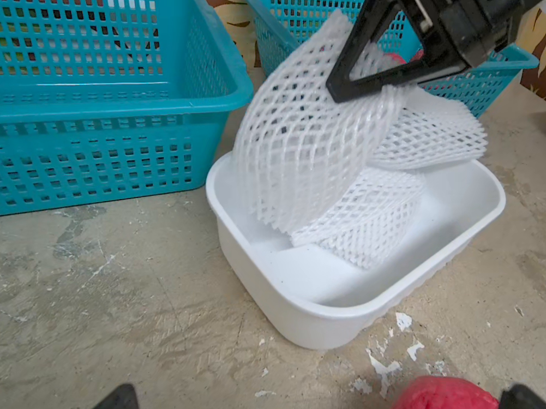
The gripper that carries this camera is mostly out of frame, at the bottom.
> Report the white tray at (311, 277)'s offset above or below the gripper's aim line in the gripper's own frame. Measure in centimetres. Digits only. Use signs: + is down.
10.2
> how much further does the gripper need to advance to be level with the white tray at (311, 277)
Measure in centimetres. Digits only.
18.0
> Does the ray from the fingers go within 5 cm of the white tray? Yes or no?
no
